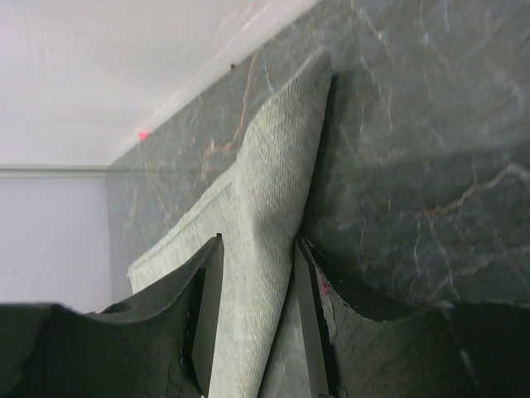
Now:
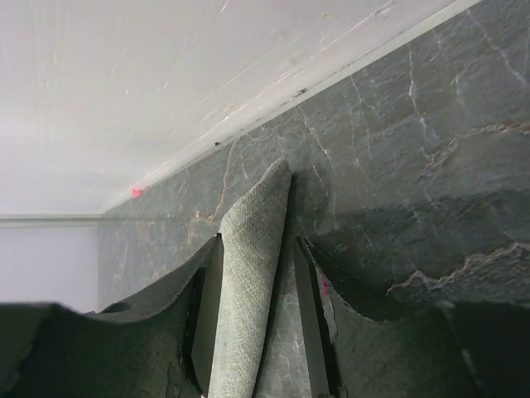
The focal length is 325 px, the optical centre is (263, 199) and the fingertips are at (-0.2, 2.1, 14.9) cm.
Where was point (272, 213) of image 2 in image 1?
[307, 119]
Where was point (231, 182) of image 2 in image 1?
[252, 99]
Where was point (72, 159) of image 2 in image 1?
[73, 89]
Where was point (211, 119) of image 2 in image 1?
[229, 27]
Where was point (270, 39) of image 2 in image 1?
out of view
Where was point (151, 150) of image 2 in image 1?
[160, 76]
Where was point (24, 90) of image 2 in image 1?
out of view
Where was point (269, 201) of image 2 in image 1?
[305, 103]
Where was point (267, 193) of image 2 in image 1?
[303, 92]
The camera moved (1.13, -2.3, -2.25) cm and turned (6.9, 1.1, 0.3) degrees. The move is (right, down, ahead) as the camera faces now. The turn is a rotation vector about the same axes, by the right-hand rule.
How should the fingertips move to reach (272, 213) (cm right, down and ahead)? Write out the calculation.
Same point in image 1: (307, 119)
Lens distortion: small
Without the rotation = (307, 119) rotated by (-6.9, -1.1, -0.3) degrees = (299, 159)
Shift in y = 159 - 213 = -54 px
Pixels from centre = 159 - 199 = -40 px
Depth = (focal length * move down - pixels from centre * move ahead) / shift = (325 * (-2.3) - (-40) * (-2.25)) / (-54) = (-747.5 - 90) / (-54) = -837.5 / (-54) = 15.5 cm
Right of the camera = (x - centre x) * depth / focal length = (272 - 263) * 15.5 / 325 = 0.4 cm
Down from the camera = (y - centre y) * depth / focal length = (213 - 199) * 15.5 / 325 = 0.7 cm
Offset = (right, down, depth) - fingertips = (0.4, 0.7, 15.5) - (-0.2, 2.1, 14.9) = (0.6, -1.4, 0.6) cm
Between the fingers? maybe
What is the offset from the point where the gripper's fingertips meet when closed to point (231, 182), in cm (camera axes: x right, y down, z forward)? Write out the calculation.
Same point in image 1: (252, 99)
Lens distortion: small
Without the rotation = (252, 99) rotated by (-6.9, -1.1, -0.3) degrees = (246, 141)
Shift in y = 141 - 182 = -41 px
Pixels from centre = 141 - 199 = -58 px
Depth = (focal length * move down - pixels from centre * move ahead) / shift = (325 * (-2.3) - (-58) * (-2.25)) / (-41) = (-747.5 - 130.5) / (-41) = -878 / (-41) = 21.4 cm
Right of the camera = (x - centre x) * depth / focal length = (231 - 263) * 21.4 / 325 = -2.1 cm
Down from the camera = (y - centre y) * depth / focal length = (182 - 199) * 21.4 / 325 = -1.1 cm
Offset = (right, down, depth) - fingertips = (-2.1, -1.1, 21.4) - (-0.2, 2.1, 14.9) = (-1.9, -3.2, 6.5) cm
Between the fingers? no
